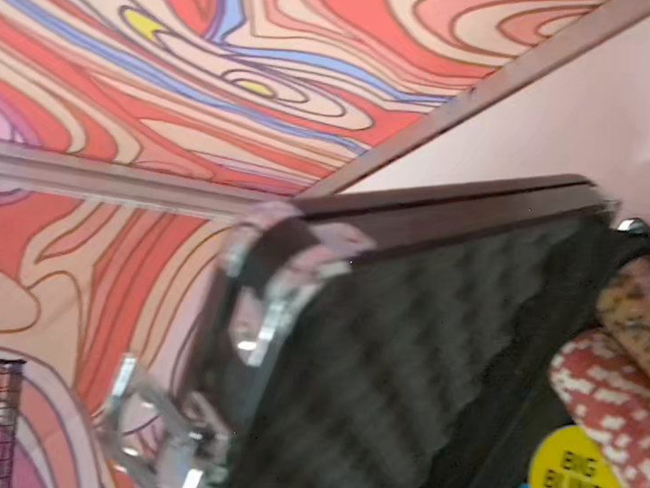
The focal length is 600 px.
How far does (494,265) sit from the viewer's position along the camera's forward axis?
209mm

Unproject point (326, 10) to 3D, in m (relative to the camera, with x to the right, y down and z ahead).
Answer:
(0.003, -0.155, 0.424)

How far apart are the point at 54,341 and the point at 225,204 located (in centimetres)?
24.1

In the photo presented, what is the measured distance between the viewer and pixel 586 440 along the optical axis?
29.8cm

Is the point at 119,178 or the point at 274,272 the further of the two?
the point at 119,178

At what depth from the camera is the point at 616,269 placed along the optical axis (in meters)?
0.266

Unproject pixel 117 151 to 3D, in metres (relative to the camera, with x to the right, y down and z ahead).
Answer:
(-0.230, -0.101, 0.724)

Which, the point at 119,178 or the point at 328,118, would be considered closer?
the point at 328,118

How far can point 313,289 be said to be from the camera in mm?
143

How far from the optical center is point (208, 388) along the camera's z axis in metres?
0.162

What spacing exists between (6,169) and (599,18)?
620 mm

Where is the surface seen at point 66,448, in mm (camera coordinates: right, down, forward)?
(-266, 200, 695)

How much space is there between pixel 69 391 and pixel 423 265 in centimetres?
62.7

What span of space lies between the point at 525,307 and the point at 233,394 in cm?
15.0

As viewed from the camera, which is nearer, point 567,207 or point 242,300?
point 242,300

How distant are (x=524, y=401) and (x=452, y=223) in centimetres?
16.7

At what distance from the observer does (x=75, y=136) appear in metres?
0.686

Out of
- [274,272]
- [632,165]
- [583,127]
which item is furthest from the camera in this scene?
[583,127]

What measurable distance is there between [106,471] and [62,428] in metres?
0.064

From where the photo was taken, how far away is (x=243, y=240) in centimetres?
15.6

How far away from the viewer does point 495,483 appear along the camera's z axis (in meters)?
0.337

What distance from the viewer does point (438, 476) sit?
1.060 feet

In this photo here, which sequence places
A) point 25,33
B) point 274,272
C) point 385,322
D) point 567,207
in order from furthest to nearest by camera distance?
1. point 25,33
2. point 567,207
3. point 385,322
4. point 274,272
